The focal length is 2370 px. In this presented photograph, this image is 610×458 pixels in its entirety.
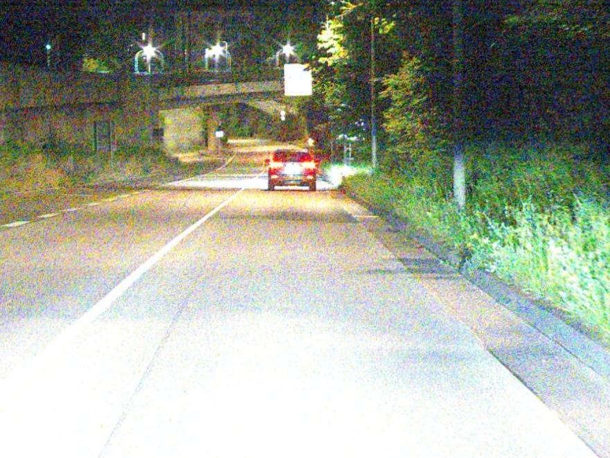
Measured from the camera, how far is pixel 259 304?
22.4 meters

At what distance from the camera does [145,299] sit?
23.2m

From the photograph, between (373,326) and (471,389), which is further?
(373,326)

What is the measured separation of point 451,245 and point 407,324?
13.5 metres

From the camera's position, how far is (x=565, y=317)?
18.9 meters

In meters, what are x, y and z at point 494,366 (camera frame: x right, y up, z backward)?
(1.30, -0.94, -16.32)

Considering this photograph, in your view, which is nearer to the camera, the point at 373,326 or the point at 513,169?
the point at 373,326

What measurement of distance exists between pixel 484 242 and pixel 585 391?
627 inches

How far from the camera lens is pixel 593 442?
12.3 meters

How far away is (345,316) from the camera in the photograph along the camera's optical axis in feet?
69.0

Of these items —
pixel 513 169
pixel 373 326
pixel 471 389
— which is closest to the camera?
pixel 471 389

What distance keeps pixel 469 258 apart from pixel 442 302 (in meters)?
6.78

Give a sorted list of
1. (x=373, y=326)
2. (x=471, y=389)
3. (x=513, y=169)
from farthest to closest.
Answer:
(x=513, y=169), (x=373, y=326), (x=471, y=389)

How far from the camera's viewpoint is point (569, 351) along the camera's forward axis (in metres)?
17.4

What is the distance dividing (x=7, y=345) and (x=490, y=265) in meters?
9.08

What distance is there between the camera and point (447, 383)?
1525cm

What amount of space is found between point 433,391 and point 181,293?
32.0 feet

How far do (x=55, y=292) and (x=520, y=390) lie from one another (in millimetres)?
10112

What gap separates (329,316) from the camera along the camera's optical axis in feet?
68.9

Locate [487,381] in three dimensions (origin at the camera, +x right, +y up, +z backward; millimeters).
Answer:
(1185, -981, -15385)

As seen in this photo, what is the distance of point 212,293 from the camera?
24.3m

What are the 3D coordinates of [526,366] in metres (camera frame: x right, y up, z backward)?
(1.52, -0.94, -16.28)
